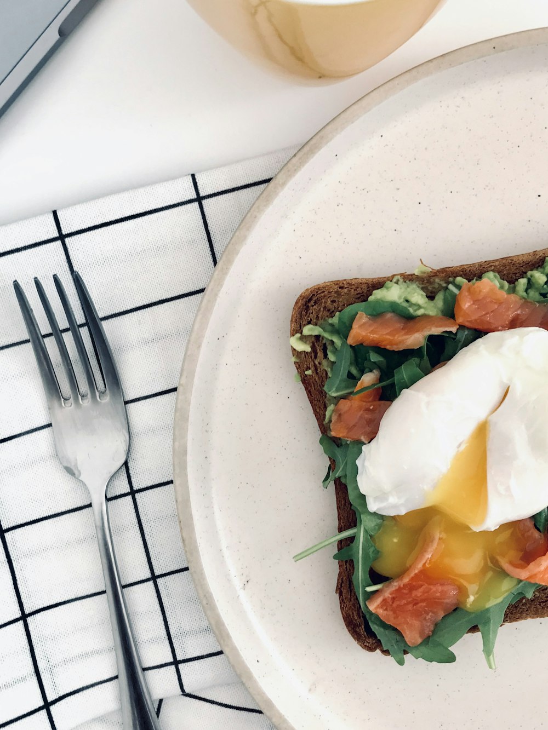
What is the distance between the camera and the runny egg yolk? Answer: Approximately 318 mm
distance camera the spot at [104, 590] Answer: Approximately 342 mm
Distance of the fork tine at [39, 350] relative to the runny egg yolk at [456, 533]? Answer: Approximately 151 mm
